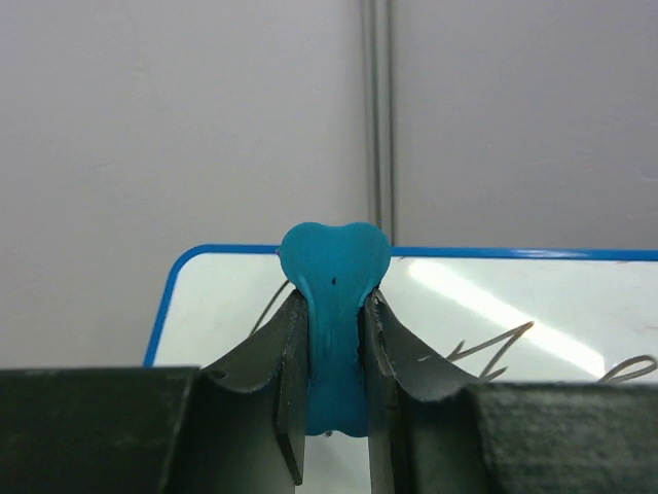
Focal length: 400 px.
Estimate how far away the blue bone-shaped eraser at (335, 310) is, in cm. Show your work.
Physical size ≈ 6.2 cm
Edge pixels: (335, 226), (335, 429)
Apparent size = 429 - 226 = 203 px
Distance from the camera = focal length * physical size / apparent size = 400 * 6.2 / 203 = 12.2 cm
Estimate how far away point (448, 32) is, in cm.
43.9
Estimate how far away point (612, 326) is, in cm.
18.0
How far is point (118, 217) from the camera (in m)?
0.32
